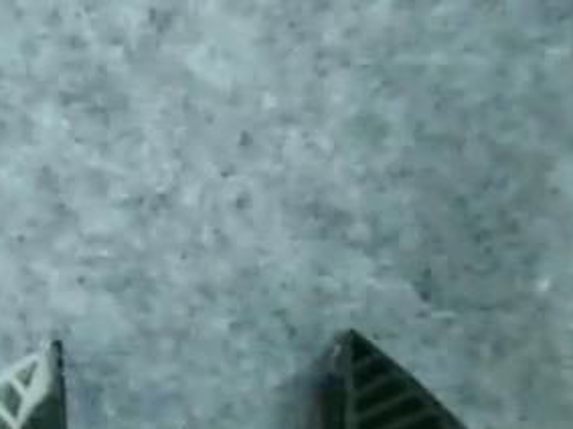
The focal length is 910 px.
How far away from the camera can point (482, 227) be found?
0.404 feet

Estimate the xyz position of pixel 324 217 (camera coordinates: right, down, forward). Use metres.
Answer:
(0.005, 0.000, 0.118)

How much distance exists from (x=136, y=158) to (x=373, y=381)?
1.57 inches

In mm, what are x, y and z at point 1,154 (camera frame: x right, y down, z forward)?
(-34, -7, 108)

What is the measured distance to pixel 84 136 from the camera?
0.110 metres

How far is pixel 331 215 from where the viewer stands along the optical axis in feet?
0.389

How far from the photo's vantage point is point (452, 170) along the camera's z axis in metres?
0.121

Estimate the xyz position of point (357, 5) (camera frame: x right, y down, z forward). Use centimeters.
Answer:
(0.8, -2.5, 11.5)

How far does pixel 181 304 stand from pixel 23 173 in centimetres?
2.6

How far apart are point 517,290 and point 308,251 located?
2.9cm

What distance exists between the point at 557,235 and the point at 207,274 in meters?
0.046

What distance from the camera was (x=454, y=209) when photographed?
0.122 m

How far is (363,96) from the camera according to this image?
0.117 metres

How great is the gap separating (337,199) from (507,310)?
0.092 feet

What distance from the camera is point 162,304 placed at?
0.378 feet

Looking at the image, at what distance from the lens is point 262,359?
0.119 m

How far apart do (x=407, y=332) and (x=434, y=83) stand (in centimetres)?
3.2

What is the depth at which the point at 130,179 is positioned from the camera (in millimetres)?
112
